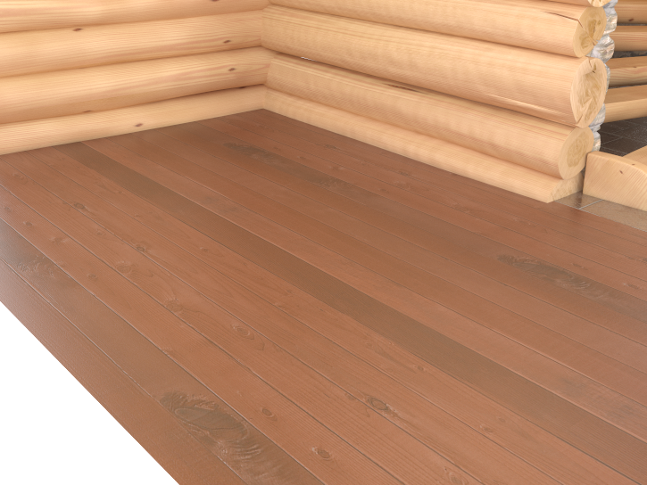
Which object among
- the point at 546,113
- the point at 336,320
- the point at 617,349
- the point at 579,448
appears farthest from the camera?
the point at 546,113

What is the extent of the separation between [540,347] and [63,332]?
2.03 m

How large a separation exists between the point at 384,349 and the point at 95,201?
2412mm

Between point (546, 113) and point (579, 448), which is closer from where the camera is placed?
point (579, 448)

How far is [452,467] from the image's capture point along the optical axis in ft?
8.51

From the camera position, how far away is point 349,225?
14.9ft

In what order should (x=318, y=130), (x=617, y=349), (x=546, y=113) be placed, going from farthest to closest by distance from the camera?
(x=318, y=130), (x=546, y=113), (x=617, y=349)

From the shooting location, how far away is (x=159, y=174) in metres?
5.37

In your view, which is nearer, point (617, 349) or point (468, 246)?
point (617, 349)

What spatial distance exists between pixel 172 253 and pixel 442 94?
237cm

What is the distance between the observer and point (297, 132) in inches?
248

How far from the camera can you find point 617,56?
7.18 m

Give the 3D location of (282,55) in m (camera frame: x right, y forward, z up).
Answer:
(-0.35, 6.86, 1.61)

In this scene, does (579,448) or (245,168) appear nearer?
(579,448)

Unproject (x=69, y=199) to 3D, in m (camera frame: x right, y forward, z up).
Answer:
(-1.55, 4.94, 0.26)

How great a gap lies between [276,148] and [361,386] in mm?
3159

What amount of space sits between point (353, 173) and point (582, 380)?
8.72 feet

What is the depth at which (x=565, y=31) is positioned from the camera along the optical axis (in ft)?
14.6

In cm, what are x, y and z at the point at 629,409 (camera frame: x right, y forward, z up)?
(113, 286, -62)

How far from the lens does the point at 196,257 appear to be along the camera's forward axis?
415 cm

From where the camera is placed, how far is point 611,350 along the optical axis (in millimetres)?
3239

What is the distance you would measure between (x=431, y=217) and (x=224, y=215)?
1.21 metres

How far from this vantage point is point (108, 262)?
4103 mm
